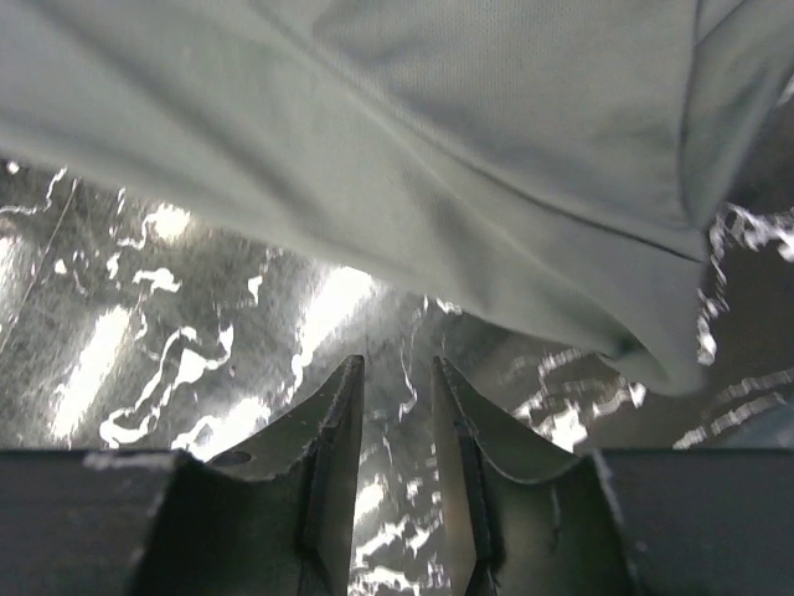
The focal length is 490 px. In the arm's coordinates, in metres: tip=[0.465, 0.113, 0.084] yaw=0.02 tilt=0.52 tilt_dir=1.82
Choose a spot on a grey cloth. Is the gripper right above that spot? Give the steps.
Grey cloth: at (525, 162)
Where the gripper would land: (418, 291)
Gap right in the image ≈ 0.041 m
Gap up in the image ≈ 0.055 m
Image right, in the arm's axes = (cos(yaw), sin(yaw)) = (cos(0.02), sin(0.02)) = (1.000, 0.020)
Image up, in the arm's axes = (-sin(yaw), cos(yaw)) = (-0.020, 1.000)
Move = gap right × image right + gap up × image up = 0.041 × (1.000, 0.020) + 0.055 × (-0.020, 1.000) = (0.040, 0.056) m
New position = tip + move = (0.465, 0.113) + (0.040, 0.056) = (0.505, 0.169) m
Distance to move = √(0.040² + 0.056²) = 0.069 m
Lined up (within 0.02 m)? 0.069 ≥ 0.02, so no
